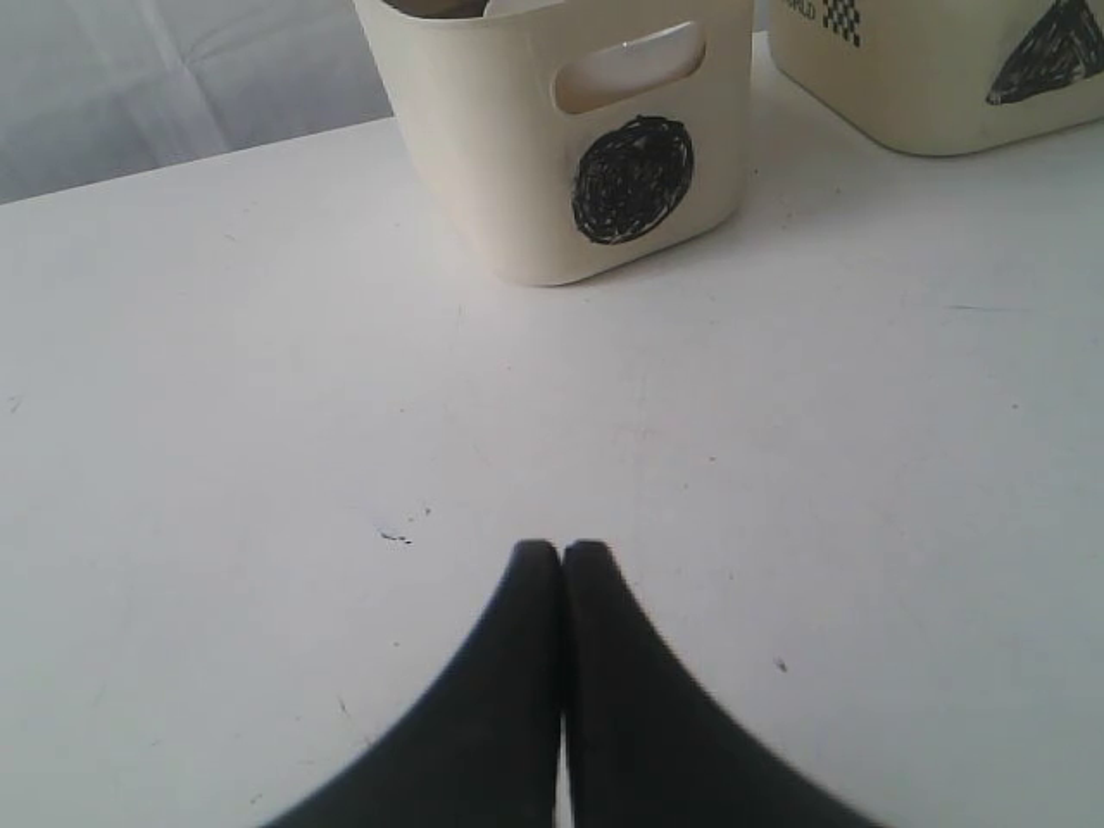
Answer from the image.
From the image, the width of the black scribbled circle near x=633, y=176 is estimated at 7.2cm.
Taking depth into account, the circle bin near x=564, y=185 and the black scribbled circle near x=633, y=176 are 3.8cm apart.
